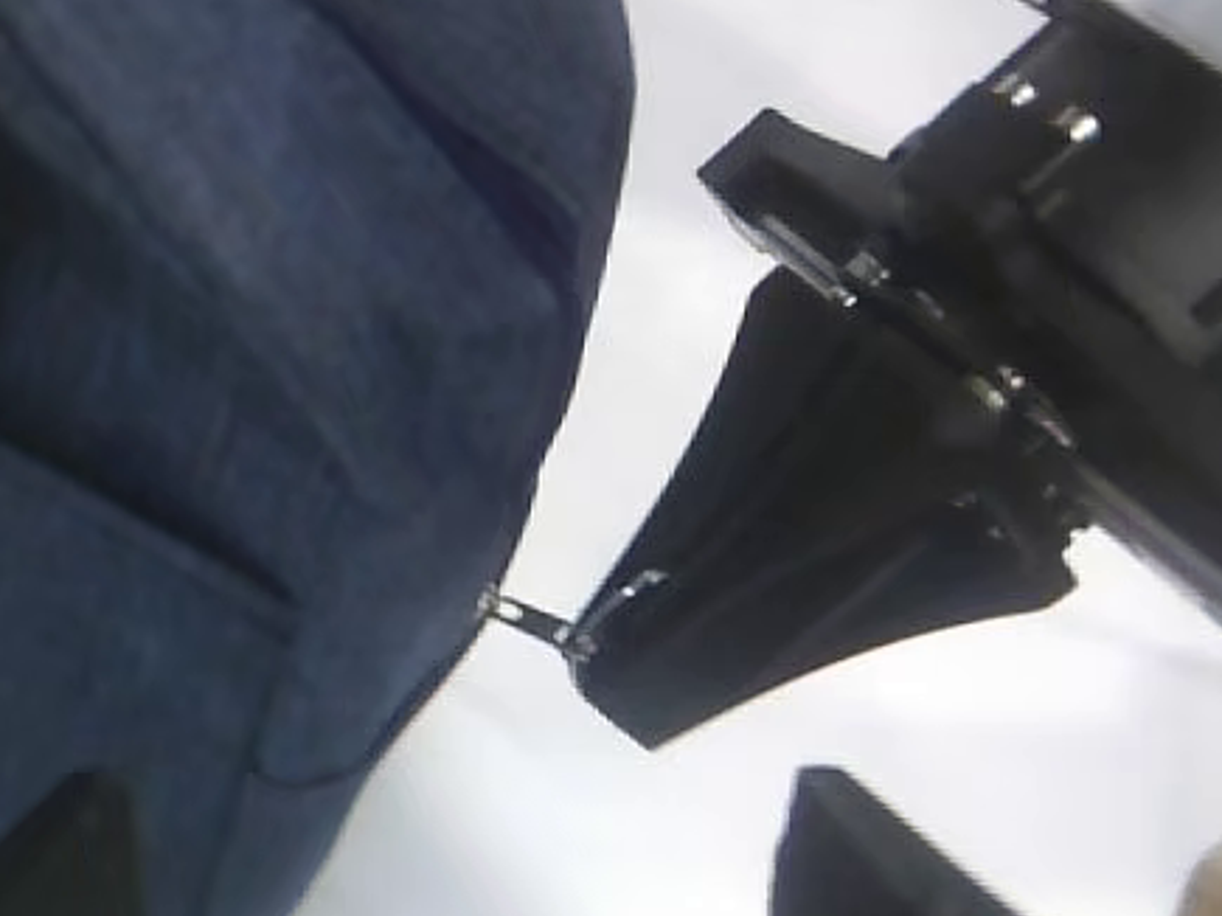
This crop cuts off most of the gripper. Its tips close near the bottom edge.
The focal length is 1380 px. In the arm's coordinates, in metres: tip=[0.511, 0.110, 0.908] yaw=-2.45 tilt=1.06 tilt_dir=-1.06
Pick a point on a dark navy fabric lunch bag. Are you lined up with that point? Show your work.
Dark navy fabric lunch bag: at (99, 296)
Going straight down, the gripper lands: below the image
Offset right in the image ≈ -0.041 m
Offset up in the image ≈ 0.085 m
Image right, in the arm's axes = (cos(yaw), sin(yaw)) = (cos(-2.45), sin(-2.45)) = (-0.770, -0.638)
Image up, in the arm's axes = (-sin(yaw), cos(yaw)) = (0.638, -0.770)
Move = offset right × image right + offset up × image up = -0.041 × (-0.770, -0.638) + 0.085 × (0.638, -0.770) = (0.086, -0.039) m
Goal = tip + move = (0.511, 0.110) + (0.086, -0.039) = (0.597, 0.071) m
Distance to move = √(0.086² + (-0.039)²) = 0.094 m
Lined up (within 0.02 m)? 0.094 ≥ 0.02, so no
